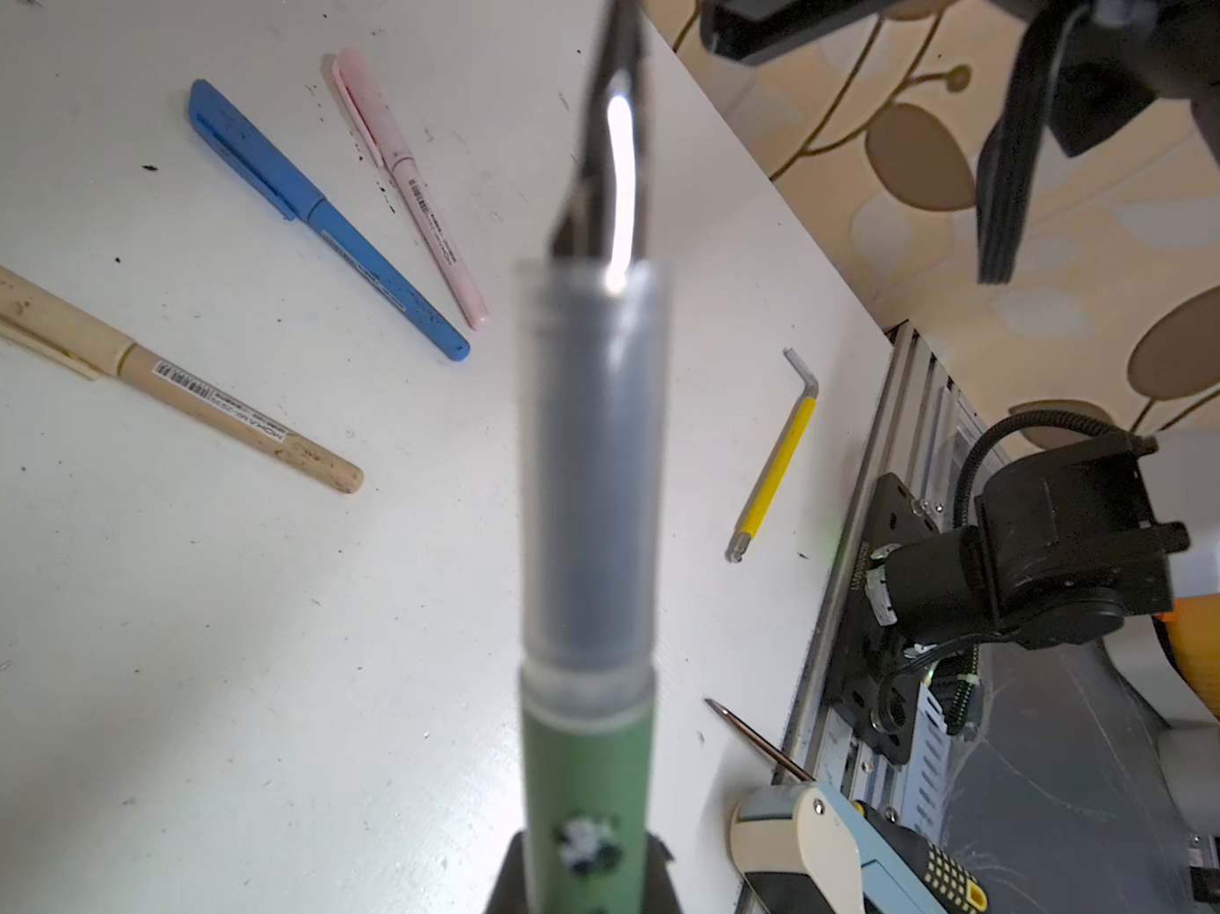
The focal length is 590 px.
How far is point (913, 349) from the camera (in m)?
0.576
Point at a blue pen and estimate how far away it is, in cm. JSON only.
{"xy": [326, 215], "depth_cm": 24.7}
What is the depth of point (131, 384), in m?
0.195
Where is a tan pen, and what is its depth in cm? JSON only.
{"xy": [131, 359], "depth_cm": 19.1}
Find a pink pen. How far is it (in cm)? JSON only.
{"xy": [407, 184], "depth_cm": 27.7}
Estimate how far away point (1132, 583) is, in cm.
27.3
